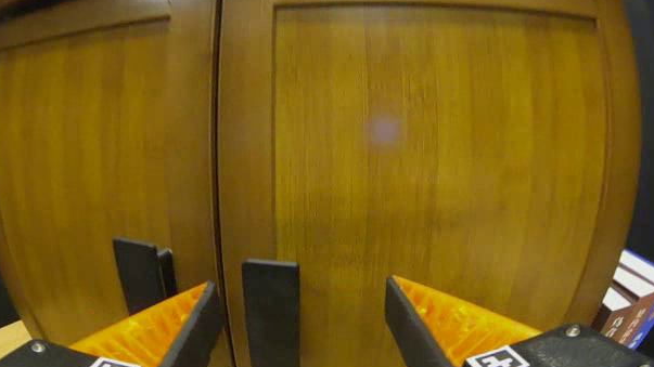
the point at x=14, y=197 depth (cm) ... 22.6
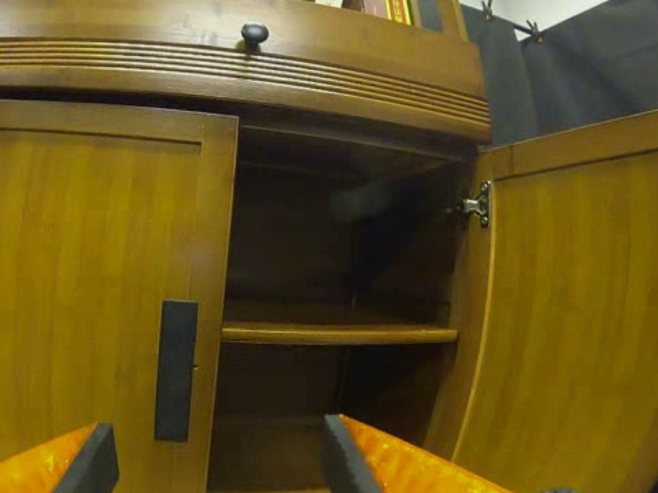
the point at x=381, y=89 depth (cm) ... 42.6
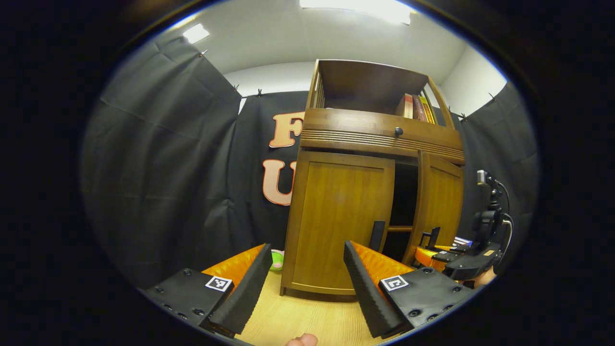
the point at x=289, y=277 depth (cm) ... 38.3
